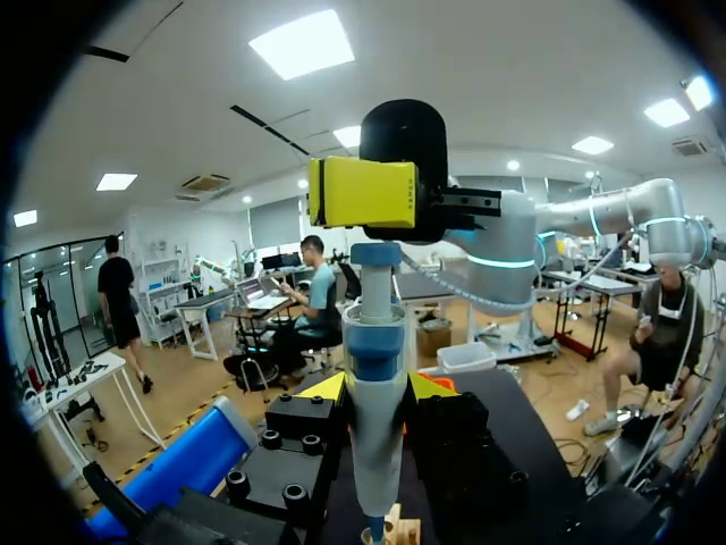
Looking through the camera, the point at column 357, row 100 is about 1872 mm away.
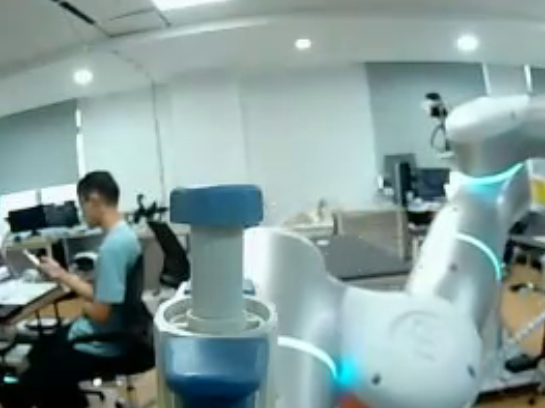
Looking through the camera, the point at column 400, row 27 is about 3977 mm away.
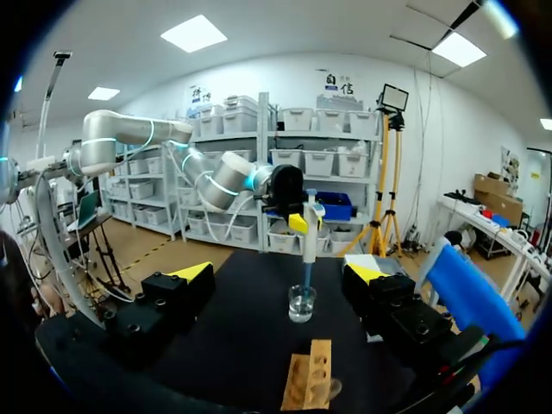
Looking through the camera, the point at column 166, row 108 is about 2417 mm away.
